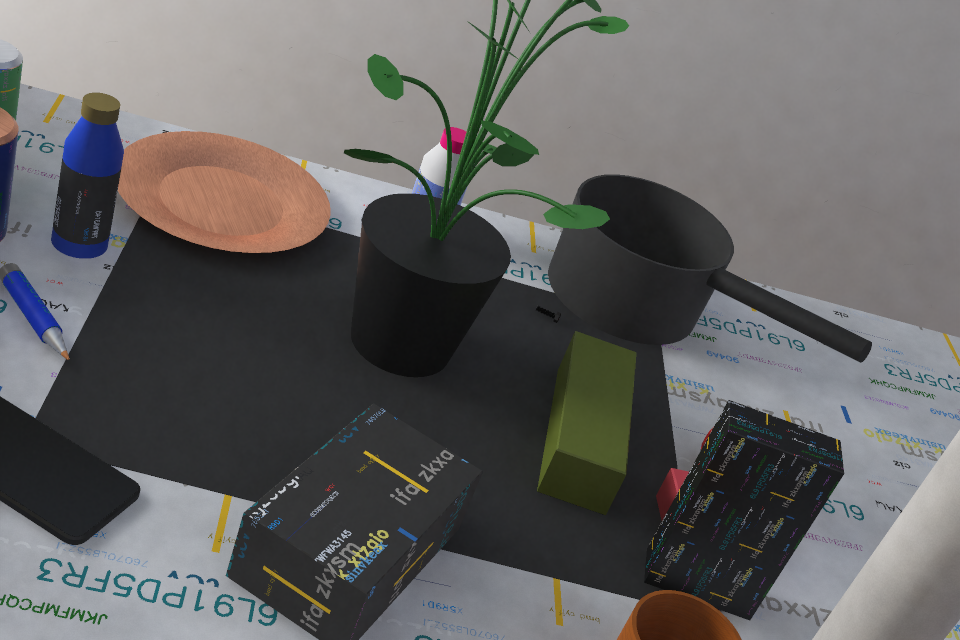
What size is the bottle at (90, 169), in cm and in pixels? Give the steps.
Actual size ~ 14.7 cm
Endpoints: (78, 257), (101, 93)
Size in pixels = sqrt((101 - 78)**2 + (257 - 93)**2) = 166 px
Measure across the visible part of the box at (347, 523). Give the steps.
Actual size ~ 17.3 cm
Endpoints: (272, 607), (427, 437)
Size in pixels = sqrt((427 - 272)**2 + (607 - 437)**2) = 230 px
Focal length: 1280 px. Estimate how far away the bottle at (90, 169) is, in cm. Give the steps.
Distance = focal length * actual size / size in pixels = 1280 * 14.7 / 166 = 113.3 cm
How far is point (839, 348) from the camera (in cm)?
117.4
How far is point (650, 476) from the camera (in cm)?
111.5
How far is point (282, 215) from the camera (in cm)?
125.8
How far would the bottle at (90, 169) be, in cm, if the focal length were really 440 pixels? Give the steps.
Distance = focal length * actual size / size in pixels = 440 * 14.7 / 166 = 39.0 cm
